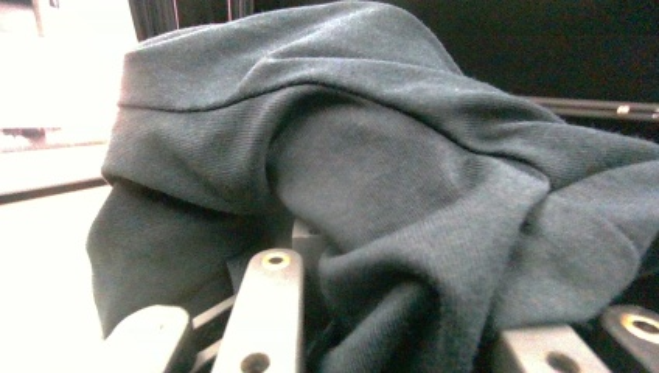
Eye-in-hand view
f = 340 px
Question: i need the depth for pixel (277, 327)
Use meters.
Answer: Approx. 0.060 meters

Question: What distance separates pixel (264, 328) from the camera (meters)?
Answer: Approx. 0.059 meters

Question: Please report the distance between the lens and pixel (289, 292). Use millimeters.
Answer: Approx. 69 millimeters

